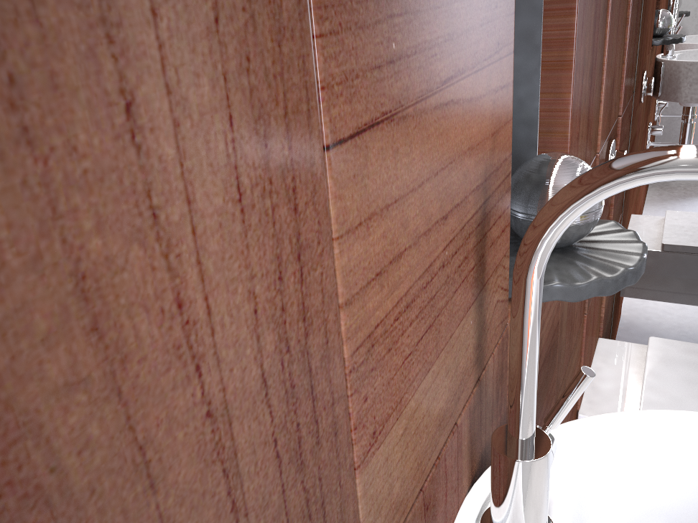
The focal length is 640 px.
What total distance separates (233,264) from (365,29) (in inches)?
5.0

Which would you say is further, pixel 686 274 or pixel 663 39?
pixel 686 274

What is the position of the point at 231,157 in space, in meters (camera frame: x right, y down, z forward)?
(-0.04, -0.03, 0.20)

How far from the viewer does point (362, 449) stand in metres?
0.32

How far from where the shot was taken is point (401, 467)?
372 mm

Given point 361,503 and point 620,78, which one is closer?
point 361,503

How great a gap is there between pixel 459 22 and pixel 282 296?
230 mm

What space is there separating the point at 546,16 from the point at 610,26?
0.33 meters

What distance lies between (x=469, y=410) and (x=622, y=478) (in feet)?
0.74

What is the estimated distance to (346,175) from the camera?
27 cm

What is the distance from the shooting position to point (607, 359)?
4.88 feet

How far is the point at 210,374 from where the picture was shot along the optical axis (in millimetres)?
199

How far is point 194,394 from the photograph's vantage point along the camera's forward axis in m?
0.19

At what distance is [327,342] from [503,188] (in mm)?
302

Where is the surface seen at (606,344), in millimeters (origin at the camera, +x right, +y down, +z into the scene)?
(621, 201, 1545)

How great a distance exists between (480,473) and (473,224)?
9.4 inches

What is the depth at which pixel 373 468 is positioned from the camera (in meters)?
0.33

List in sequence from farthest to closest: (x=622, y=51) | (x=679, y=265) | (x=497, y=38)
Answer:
(x=679, y=265), (x=622, y=51), (x=497, y=38)

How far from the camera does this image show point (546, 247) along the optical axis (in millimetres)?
380

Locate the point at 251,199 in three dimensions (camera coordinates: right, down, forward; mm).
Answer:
(-32, -20, 209)

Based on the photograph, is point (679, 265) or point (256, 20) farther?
point (679, 265)

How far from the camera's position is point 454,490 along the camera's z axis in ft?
1.60

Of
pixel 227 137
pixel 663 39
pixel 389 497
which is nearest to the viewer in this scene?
pixel 227 137
